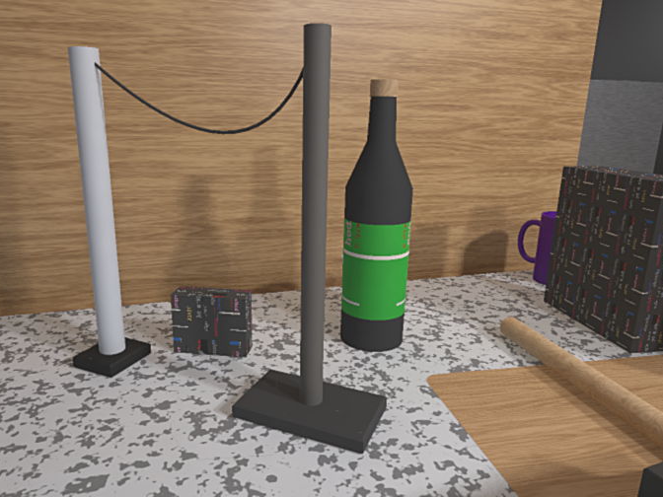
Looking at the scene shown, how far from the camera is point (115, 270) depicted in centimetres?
50.4

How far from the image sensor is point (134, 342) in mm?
546

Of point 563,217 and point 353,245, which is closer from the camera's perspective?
point 353,245

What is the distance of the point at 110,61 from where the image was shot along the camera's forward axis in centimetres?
65.5

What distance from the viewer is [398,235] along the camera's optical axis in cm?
54.7

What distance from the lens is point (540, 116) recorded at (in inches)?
35.52

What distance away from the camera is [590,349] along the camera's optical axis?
0.605 metres

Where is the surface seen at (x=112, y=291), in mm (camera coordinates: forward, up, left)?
(504, -44, 226)

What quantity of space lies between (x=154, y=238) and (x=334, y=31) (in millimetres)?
412

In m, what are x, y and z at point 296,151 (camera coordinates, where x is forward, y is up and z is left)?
(0.772, 0.151, 0.055)

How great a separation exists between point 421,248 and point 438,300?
0.536 feet

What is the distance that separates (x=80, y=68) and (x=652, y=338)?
0.678m

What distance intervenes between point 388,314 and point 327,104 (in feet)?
0.898

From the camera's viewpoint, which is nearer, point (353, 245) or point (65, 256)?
point (353, 245)

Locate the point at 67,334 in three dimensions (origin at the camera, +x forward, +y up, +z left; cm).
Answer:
(59.3, -10.6, 32.3)

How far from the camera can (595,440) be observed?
43.5 cm

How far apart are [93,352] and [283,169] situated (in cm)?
38.9

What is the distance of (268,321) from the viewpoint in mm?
650

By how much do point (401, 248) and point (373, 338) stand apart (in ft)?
0.360

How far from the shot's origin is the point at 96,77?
452mm
